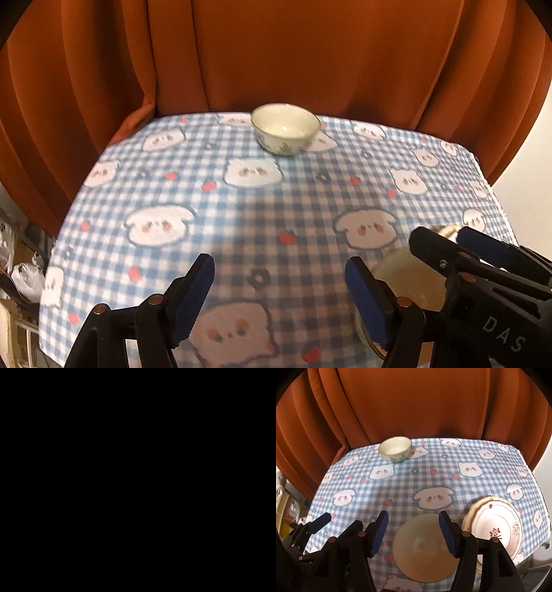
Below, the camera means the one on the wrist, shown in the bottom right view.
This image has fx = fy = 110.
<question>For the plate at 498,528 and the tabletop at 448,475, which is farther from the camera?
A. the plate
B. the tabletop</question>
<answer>B.</answer>
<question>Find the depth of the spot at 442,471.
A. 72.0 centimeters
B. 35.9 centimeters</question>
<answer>B.</answer>
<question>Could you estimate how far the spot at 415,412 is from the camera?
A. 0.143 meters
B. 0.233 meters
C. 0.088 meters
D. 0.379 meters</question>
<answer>D.</answer>
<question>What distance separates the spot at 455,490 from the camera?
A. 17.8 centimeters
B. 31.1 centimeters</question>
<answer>B.</answer>
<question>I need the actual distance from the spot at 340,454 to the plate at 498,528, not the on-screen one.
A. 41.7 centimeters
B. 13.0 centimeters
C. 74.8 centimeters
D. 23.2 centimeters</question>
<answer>C.</answer>
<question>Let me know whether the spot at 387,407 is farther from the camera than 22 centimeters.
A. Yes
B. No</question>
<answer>A.</answer>
